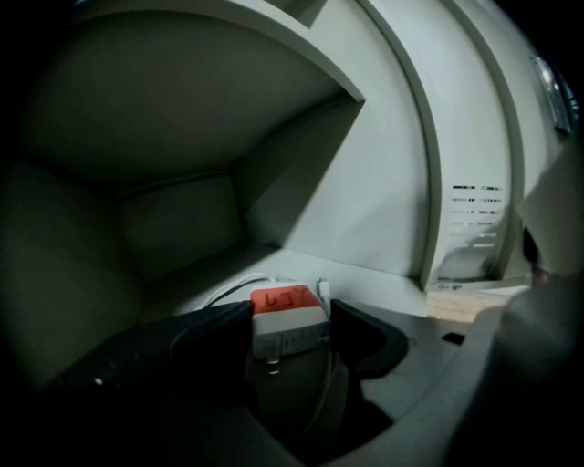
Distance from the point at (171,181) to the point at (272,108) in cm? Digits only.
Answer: 27.7
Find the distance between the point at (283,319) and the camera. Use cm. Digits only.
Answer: 8.0
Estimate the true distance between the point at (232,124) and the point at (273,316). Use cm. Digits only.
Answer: 19.9
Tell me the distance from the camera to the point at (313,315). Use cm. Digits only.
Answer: 8.4
